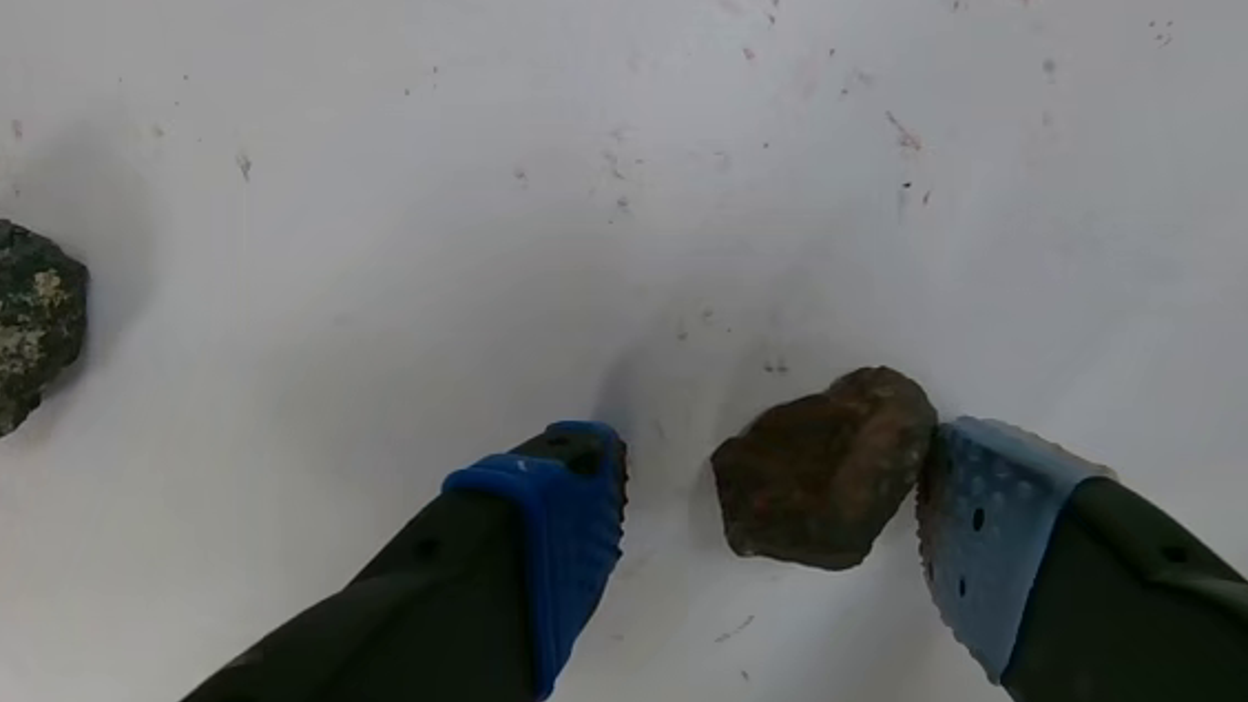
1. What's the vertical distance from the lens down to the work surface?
It's 10.6 cm up.
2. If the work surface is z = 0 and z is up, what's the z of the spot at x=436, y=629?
It's 3.2 cm up.
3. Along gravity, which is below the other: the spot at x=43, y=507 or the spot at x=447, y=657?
The spot at x=43, y=507 is lower.
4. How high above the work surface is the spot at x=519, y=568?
It's 1.6 cm up.
